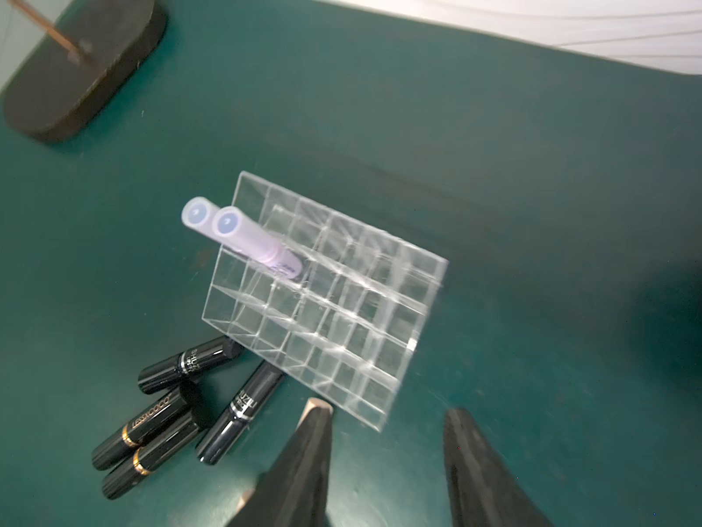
[request] Which direction in the picture, right or left, would the black lipstick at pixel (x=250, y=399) travel if it were pushed directly away from the gripper?
[reply] left
[request] Would pushing the black lipstick toward the gripper mean moving it rightward in the camera's view?
[reply] yes
